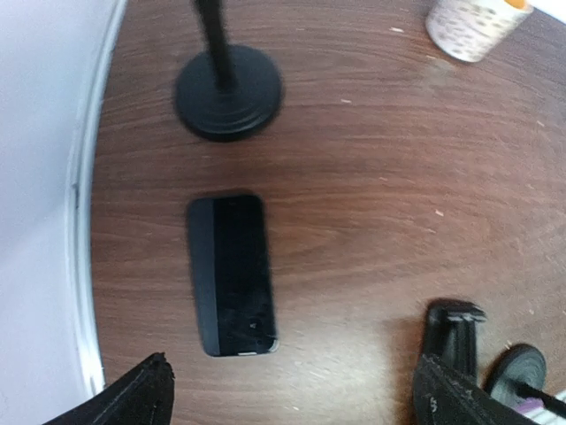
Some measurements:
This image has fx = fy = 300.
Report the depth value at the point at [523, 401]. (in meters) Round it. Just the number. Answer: 0.25
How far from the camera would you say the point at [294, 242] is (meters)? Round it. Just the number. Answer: 0.27
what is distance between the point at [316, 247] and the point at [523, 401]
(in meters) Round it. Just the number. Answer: 0.34
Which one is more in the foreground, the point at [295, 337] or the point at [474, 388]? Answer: point at [474, 388]
